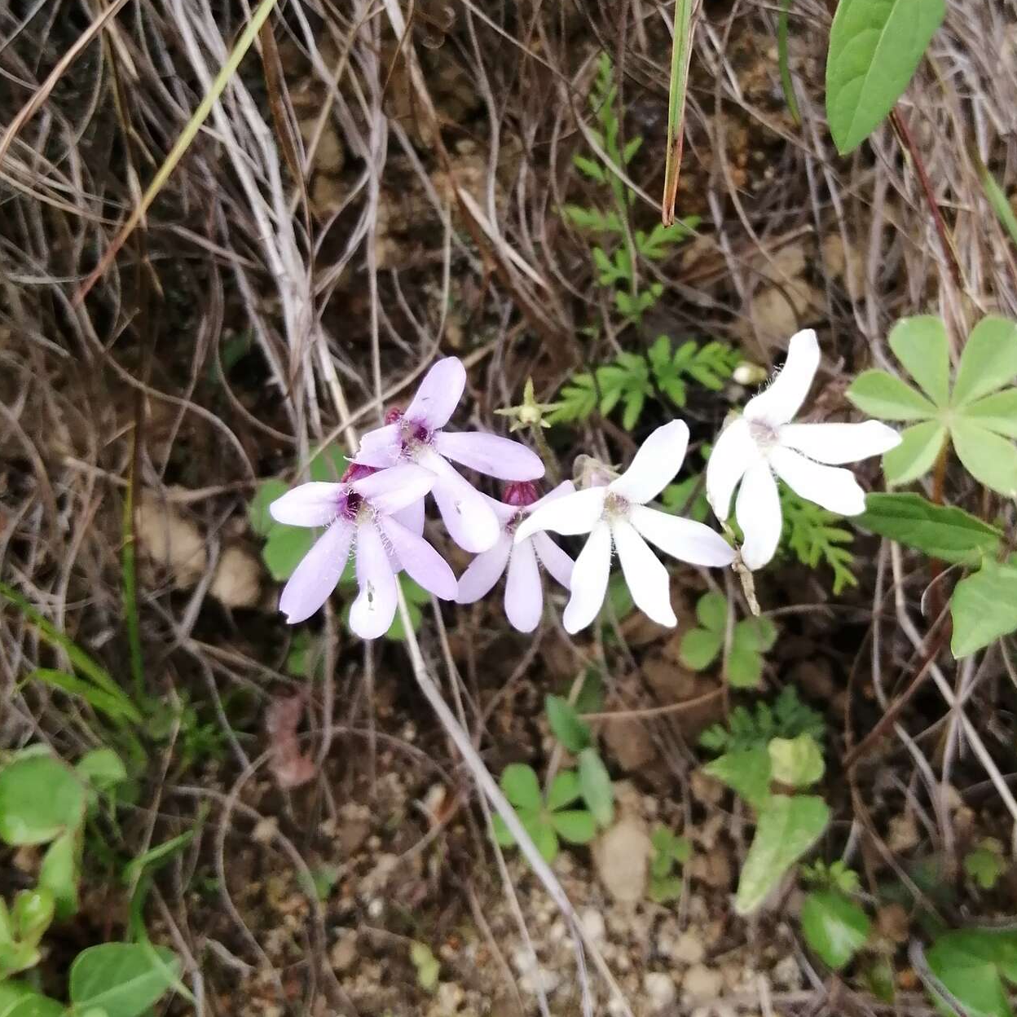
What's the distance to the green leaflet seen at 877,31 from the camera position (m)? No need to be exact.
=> 0.20 meters.
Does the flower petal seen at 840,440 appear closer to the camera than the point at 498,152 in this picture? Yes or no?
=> Yes.
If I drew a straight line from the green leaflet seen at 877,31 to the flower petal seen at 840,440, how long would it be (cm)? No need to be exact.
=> 6 centimeters.
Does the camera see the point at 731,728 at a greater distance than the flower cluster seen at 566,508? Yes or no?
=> Yes.
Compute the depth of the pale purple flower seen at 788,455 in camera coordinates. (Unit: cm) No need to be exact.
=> 19 centimeters.
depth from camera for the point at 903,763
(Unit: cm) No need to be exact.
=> 25 centimeters.
